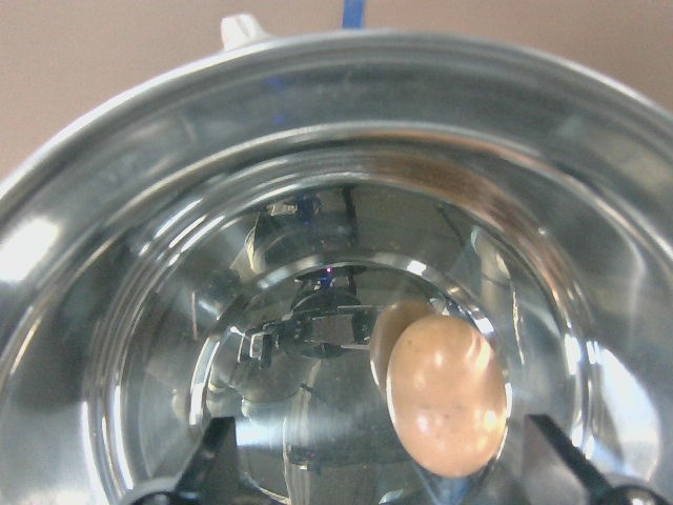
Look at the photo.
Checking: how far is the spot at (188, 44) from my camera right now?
I'd estimate 221 millimeters.
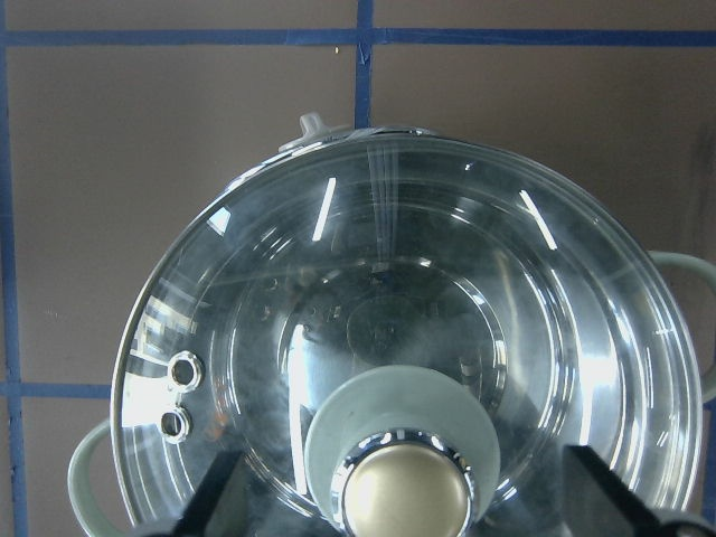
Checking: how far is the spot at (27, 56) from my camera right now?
I'd estimate 338 millimeters.
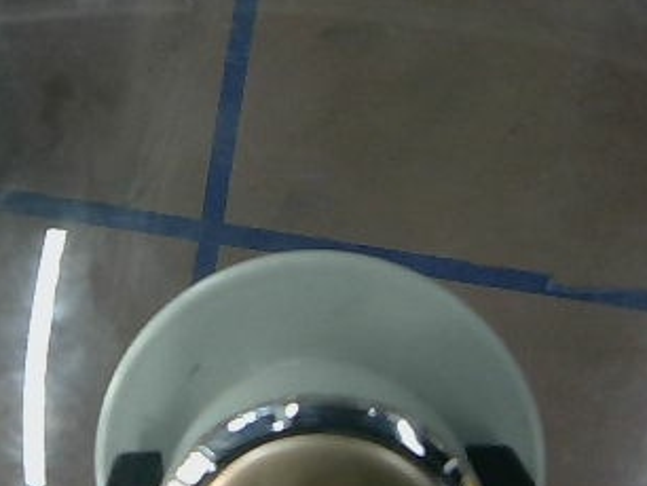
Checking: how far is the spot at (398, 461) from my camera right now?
I'd estimate 133 millimeters.
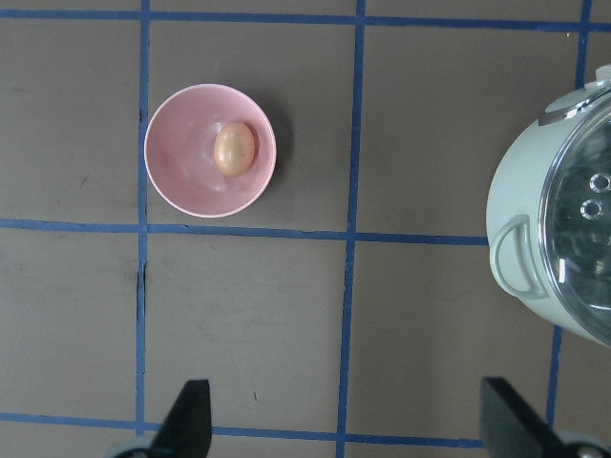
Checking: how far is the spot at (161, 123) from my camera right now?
I'd estimate 453 millimeters.
